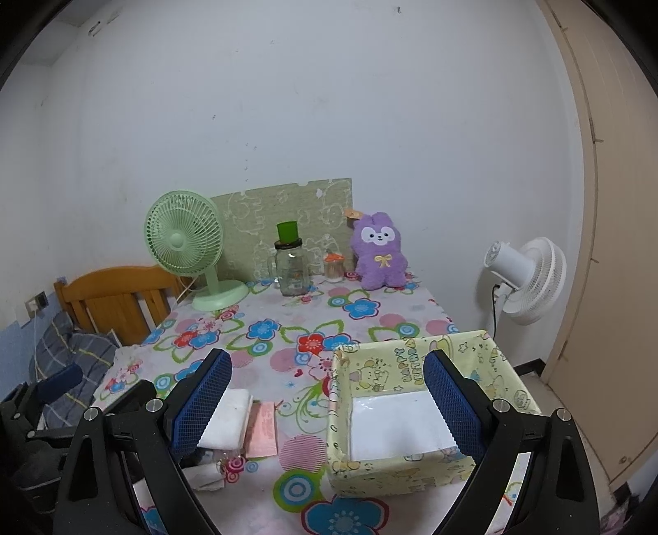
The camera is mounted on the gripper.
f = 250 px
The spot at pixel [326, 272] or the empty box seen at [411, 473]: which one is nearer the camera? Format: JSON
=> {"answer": "empty box seen at [411, 473]"}
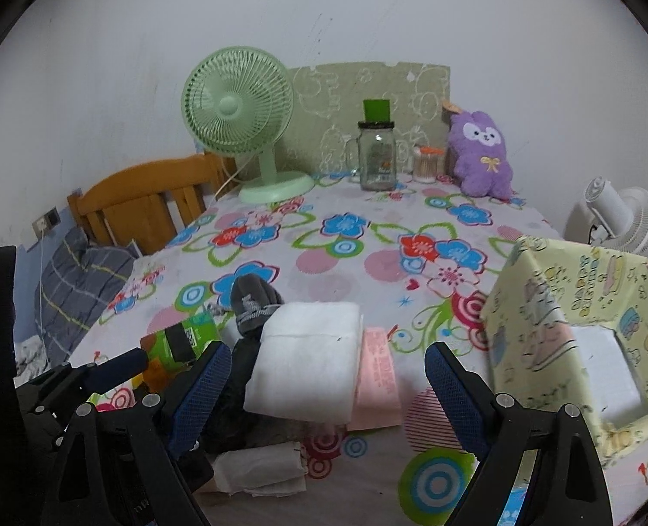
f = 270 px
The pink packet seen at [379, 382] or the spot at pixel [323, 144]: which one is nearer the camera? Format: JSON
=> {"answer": "pink packet seen at [379, 382]"}
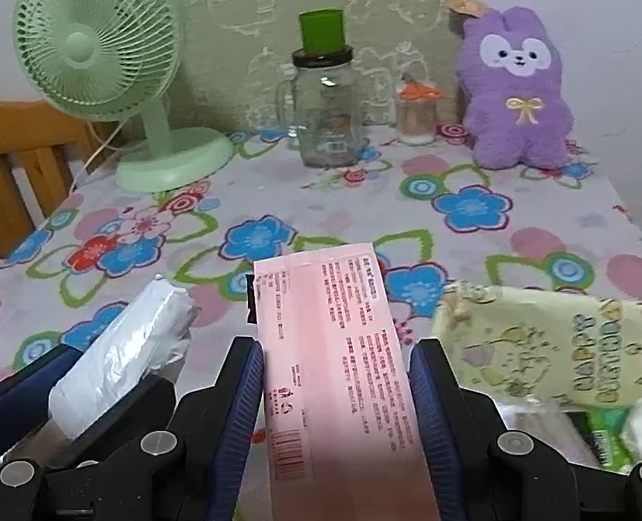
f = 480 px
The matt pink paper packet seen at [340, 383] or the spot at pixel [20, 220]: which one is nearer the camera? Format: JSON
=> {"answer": "matt pink paper packet seen at [340, 383]"}
